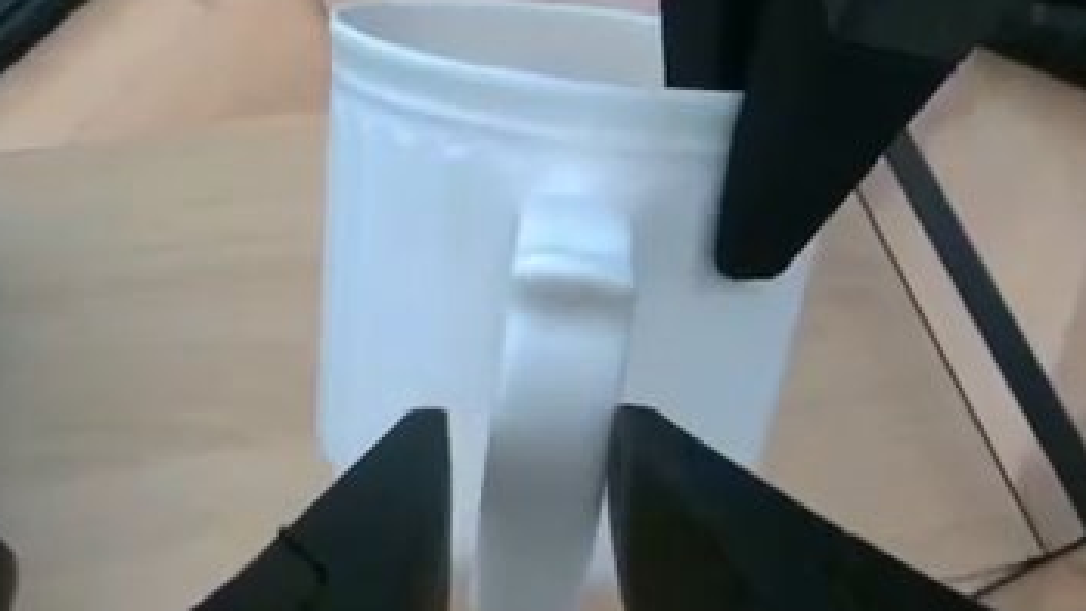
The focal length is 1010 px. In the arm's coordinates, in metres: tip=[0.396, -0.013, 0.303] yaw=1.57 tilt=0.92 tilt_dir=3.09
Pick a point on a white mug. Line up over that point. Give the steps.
White mug: at (522, 339)
Where the gripper would land: (520, 492)
Offset right in the picture ≈ 0.000 m
Offset up in the picture ≈ 0.014 m
Picture right, in the arm's axes = (cos(yaw), sin(yaw)) = (cos(1.57), sin(1.57)) = (0.001, 1.000)
Picture up, in the arm's axes = (-sin(yaw), cos(yaw)) = (-1.000, 0.001)
Move = offset right × picture right + offset up × picture up = 0.000 × (0.001, 1.000) + 0.014 × (-1.000, 0.001) = (-0.014, 0.000) m
Goal = tip + move = (0.396, -0.013) + (-0.014, 0.000) = (0.382, -0.013) m
Length of the move = √((-0.014)² + 0.000²) = 0.014 m
Lined up before the move (within 0.02 m)? 0.014 < 0.02, so yes
